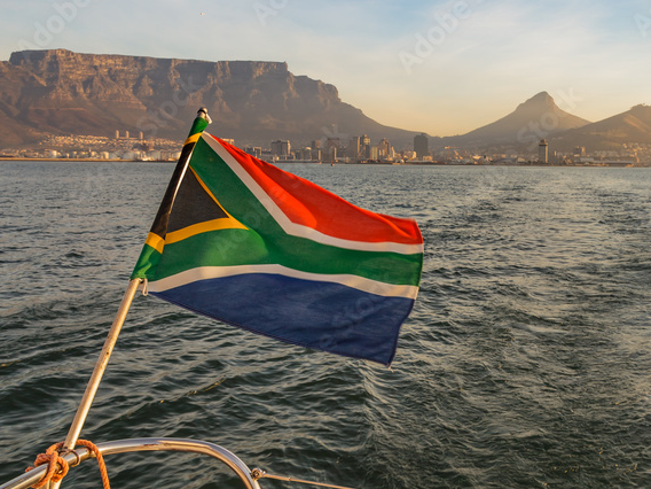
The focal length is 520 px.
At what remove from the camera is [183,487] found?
25.0ft

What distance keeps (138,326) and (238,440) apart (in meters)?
7.35

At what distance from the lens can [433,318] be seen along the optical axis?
587 inches

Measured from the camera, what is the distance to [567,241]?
27941 mm

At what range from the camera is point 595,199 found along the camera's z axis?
59689 millimetres

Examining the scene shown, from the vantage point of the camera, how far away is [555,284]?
1823 centimetres

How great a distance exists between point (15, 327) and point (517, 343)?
12.8 metres

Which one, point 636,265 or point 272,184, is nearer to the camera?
point 272,184

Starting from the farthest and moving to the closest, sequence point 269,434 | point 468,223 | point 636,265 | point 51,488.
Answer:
point 468,223, point 636,265, point 269,434, point 51,488

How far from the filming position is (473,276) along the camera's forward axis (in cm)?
2010

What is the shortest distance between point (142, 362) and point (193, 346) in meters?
1.40

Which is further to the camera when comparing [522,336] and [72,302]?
[72,302]

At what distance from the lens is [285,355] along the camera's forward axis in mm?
12813

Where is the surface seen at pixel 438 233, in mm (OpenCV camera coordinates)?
(7231, -722, 32642)

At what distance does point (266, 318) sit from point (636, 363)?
10.2 m

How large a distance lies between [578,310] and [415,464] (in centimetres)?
967

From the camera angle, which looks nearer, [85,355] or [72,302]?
[85,355]

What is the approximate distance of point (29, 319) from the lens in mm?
15525

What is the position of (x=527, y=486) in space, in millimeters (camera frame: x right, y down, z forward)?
(2672, 3136, 6945)

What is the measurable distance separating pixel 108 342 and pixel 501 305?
14.3m

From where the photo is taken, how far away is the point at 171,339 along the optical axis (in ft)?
46.1

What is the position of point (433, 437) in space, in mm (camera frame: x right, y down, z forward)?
(1748, 3020, 8476)

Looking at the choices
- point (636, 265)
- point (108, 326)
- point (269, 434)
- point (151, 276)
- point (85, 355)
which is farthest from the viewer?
point (636, 265)
